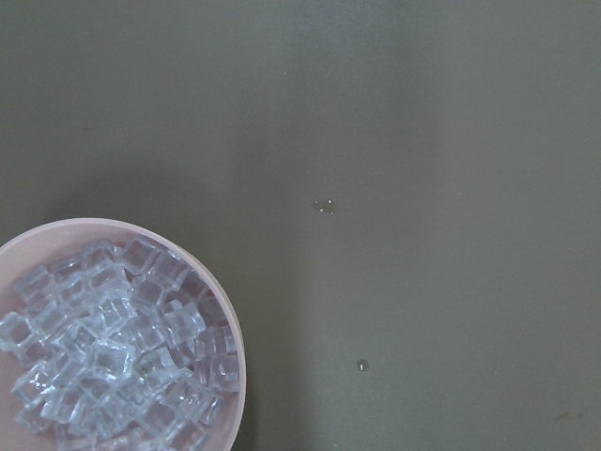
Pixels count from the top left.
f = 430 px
Point [407, 228] and point [236, 340]: distance, in centimeters? Just the number.
Answer:
17.0
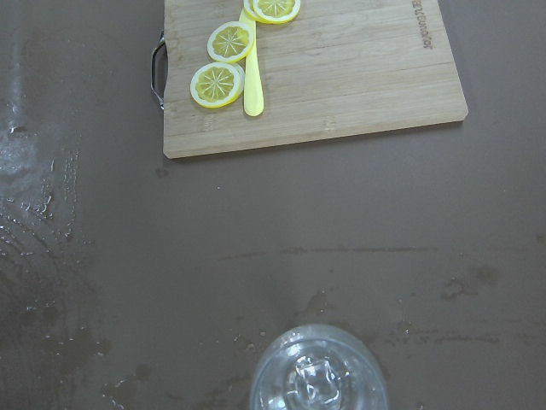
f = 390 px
Point [480, 44] and point [5, 216]: distance, in centimeters? Just the number.
Answer:
58.0
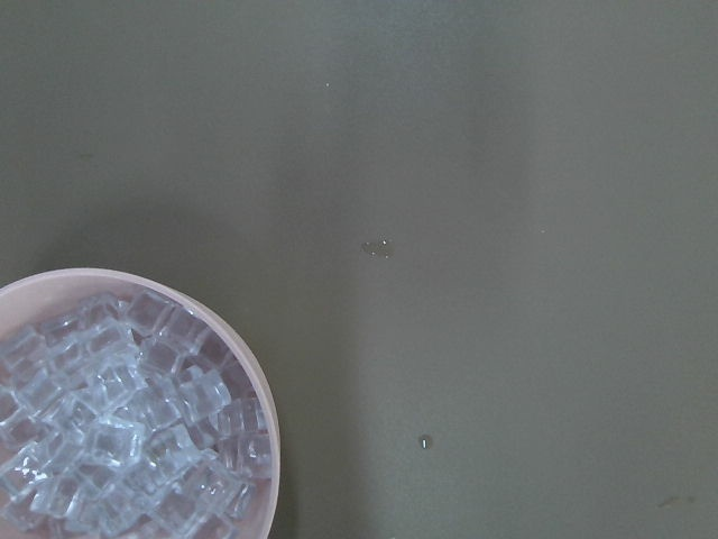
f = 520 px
Point [684, 170] and point [413, 56]: distance, in centimeters? Just the number.
Answer:
19.5
